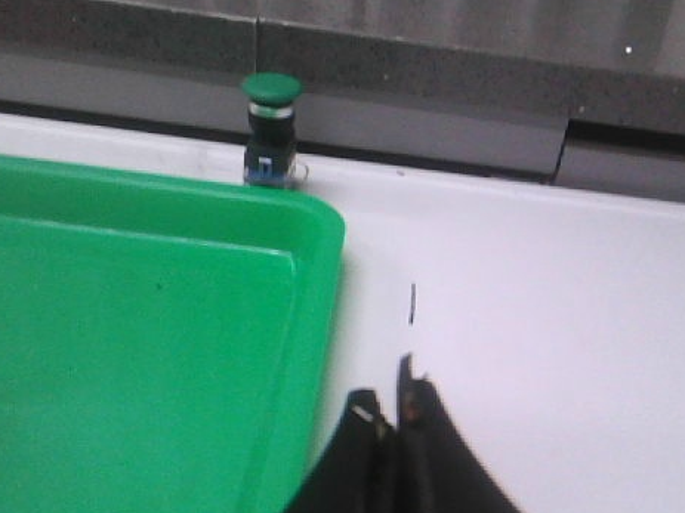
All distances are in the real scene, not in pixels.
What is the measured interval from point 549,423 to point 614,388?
47 millimetres

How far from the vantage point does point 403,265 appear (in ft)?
1.430

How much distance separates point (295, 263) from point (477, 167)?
0.196 m

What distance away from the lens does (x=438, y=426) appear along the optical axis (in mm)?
97

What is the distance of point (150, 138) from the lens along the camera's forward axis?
545 millimetres

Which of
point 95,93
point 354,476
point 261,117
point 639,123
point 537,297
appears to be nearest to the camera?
point 354,476

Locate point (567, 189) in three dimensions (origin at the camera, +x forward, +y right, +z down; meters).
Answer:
(0.537, 0.168, -0.050)

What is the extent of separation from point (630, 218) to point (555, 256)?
0.088 m

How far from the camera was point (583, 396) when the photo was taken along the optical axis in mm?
353

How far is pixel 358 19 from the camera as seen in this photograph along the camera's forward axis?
1.702 feet

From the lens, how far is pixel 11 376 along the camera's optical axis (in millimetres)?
331

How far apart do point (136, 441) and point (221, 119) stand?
0.302 meters

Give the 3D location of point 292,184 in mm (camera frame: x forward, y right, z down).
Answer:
(510, -35, -51)

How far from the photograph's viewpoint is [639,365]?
375 mm

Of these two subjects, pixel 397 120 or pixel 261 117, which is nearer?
pixel 261 117

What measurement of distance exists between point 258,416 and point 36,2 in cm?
34.6

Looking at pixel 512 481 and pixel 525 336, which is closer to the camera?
pixel 512 481

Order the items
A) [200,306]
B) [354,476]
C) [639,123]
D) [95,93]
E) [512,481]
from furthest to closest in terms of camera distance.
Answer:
1. [95,93]
2. [639,123]
3. [200,306]
4. [512,481]
5. [354,476]

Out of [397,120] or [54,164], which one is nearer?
[54,164]

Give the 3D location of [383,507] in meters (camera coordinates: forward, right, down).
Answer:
(0.085, 0.005, 0.029)

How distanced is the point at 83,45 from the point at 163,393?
29.7 centimetres

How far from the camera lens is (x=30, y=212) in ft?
1.423

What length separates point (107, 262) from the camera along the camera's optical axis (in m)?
0.408
